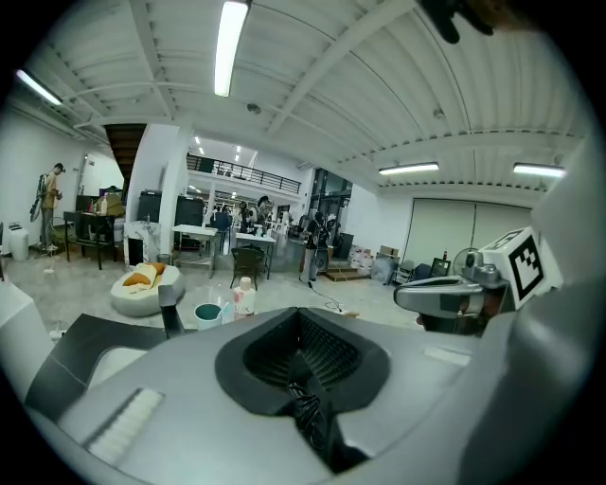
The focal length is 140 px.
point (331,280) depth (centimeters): 316.0
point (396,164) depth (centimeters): 248.0
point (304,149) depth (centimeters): 281.1
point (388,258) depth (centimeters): 339.2
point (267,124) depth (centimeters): 216.3
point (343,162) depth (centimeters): 318.5
